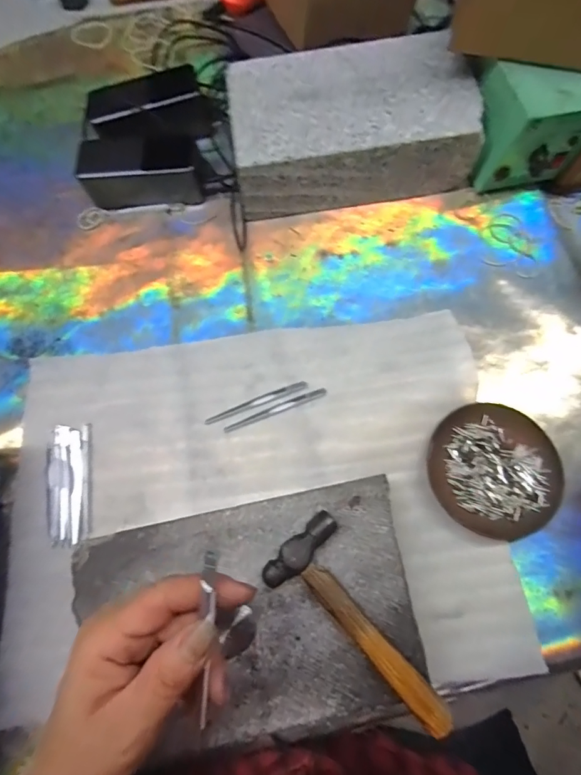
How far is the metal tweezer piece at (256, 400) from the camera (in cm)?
40.4
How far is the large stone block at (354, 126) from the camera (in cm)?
45.5
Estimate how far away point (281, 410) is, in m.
0.398
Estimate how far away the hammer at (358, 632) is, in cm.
29.1
